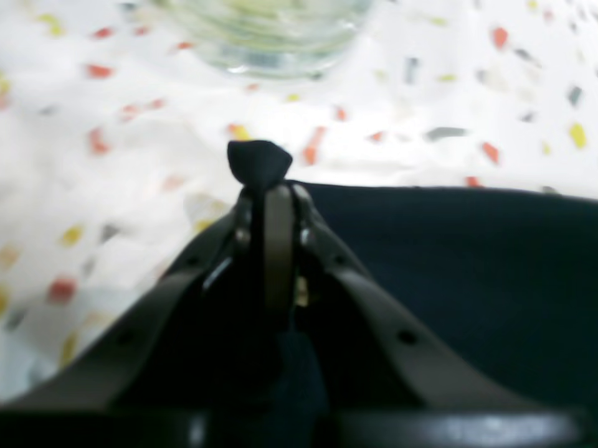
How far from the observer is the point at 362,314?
0.069 metres

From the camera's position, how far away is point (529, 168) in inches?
6.90

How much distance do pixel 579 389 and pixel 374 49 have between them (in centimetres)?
18.4

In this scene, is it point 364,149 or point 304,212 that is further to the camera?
point 364,149

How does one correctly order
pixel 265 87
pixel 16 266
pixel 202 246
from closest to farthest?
1. pixel 202 246
2. pixel 16 266
3. pixel 265 87

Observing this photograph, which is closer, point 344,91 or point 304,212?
point 304,212

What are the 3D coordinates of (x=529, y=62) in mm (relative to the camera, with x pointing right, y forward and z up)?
(119, 186, 84)

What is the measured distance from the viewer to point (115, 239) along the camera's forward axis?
0.446 feet

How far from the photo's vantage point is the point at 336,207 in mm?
152

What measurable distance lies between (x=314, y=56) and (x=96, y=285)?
5.70 inches

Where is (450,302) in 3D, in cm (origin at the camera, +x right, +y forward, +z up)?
(6.8, 15.8, -3.5)

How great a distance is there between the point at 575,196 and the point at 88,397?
21.3 centimetres

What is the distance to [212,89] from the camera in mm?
155

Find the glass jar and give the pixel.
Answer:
(264,30)

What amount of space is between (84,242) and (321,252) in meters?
0.105

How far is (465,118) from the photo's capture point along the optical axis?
0.174m

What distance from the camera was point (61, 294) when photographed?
0.129 m

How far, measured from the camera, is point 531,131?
17.9 centimetres
